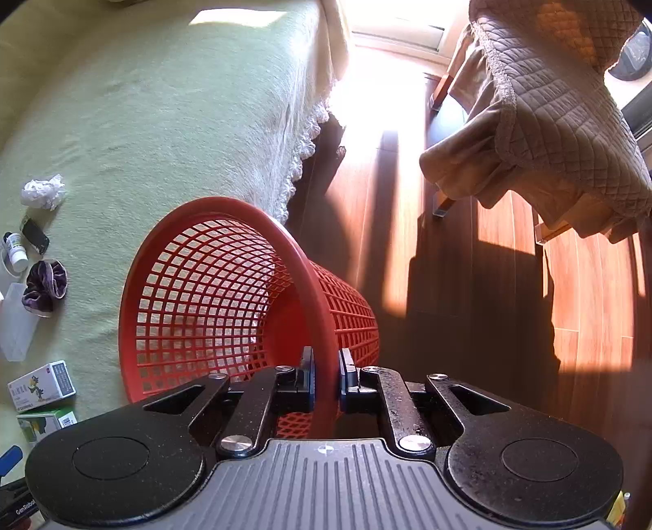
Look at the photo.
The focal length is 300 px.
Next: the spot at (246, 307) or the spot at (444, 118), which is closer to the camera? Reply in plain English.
Looking at the spot at (246, 307) and the spot at (444, 118), what sits nearer the lens is the spot at (246, 307).

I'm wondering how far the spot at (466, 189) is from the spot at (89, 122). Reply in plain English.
Straight-line distance, the spot at (89, 122) to the spot at (466, 189): 60.9 cm.

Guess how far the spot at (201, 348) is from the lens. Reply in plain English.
The estimated depth of the spot at (201, 348) from the camera is 21.8 cm.

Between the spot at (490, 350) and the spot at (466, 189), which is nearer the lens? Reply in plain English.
In the depth comparison of the spot at (466, 189) and the spot at (490, 350), the closer one is the spot at (466, 189).

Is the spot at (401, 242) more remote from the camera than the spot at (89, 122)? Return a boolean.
true

